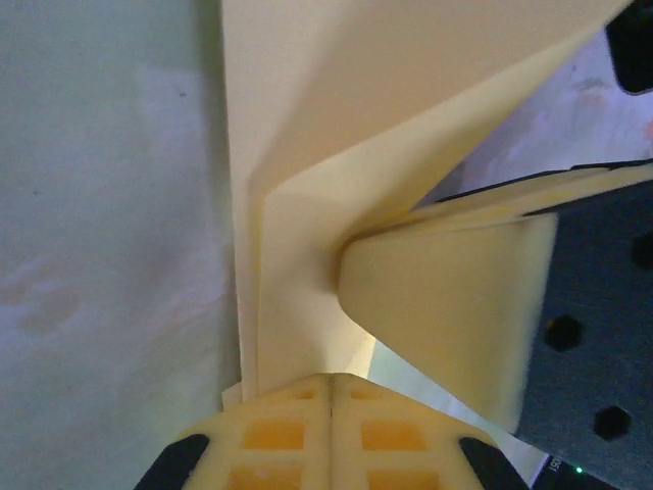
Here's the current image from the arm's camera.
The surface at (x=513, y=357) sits 0.060 m from the camera.
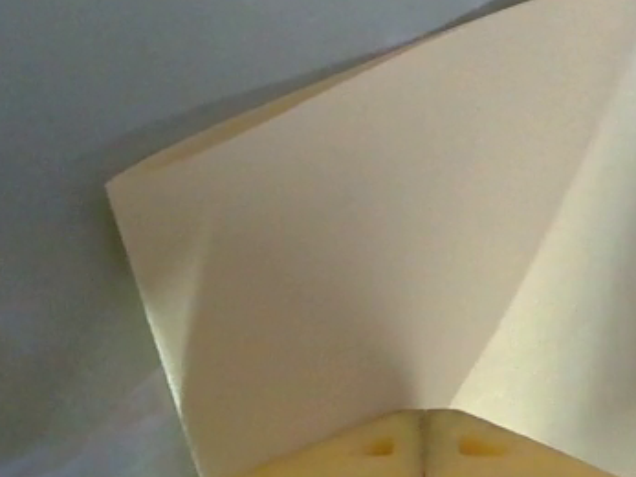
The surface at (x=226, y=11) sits 0.061 m from the camera.
